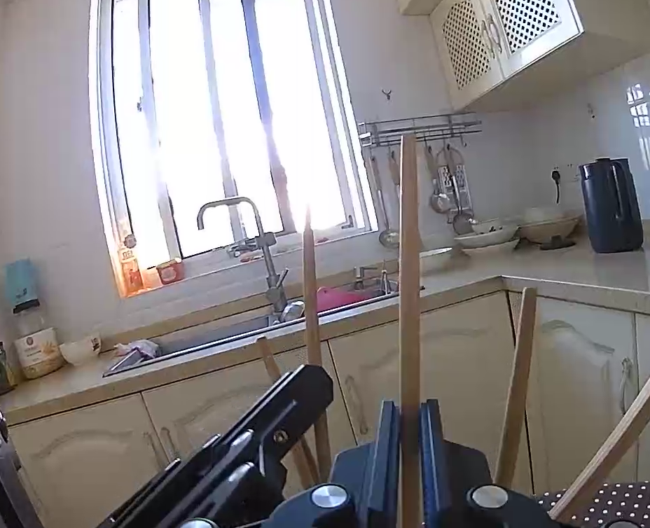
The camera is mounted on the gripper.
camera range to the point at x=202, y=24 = 1.51 metres
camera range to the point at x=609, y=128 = 1.13 metres
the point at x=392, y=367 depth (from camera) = 0.92 metres
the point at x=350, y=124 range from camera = 1.50 metres
